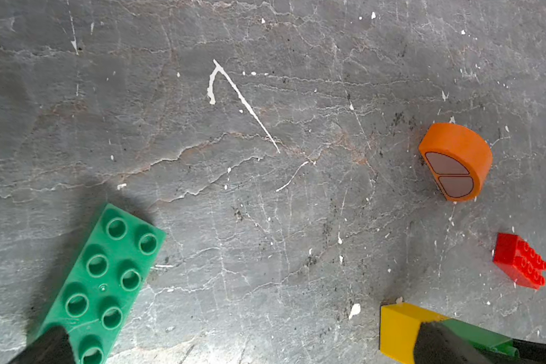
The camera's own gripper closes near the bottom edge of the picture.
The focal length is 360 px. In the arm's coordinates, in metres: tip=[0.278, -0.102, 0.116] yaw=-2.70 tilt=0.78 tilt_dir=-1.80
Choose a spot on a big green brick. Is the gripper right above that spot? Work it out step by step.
Big green brick: at (104, 285)
Spot straight below the gripper: (142, 275)
Gap right in the picture ≈ -0.022 m
Gap up in the picture ≈ 0.001 m
Picture right, in the arm's axes = (cos(yaw), sin(yaw)) = (cos(-2.70), sin(-2.70)) = (-0.904, -0.427)
Picture up, in the arm's axes = (-sin(yaw), cos(yaw)) = (0.427, -0.904)
Move = gap right × picture right + gap up × picture up = -0.022 × (-0.904, -0.427) + 0.001 × (0.427, -0.904) = (0.020, 0.008) m
New position = tip + move = (0.278, -0.102) + (0.020, 0.008) = (0.298, -0.094) m
Length of the move = √(0.020² + 0.008²) = 0.022 m
Lined up (within 0.02 m)? 0.022 ≥ 0.02, so no
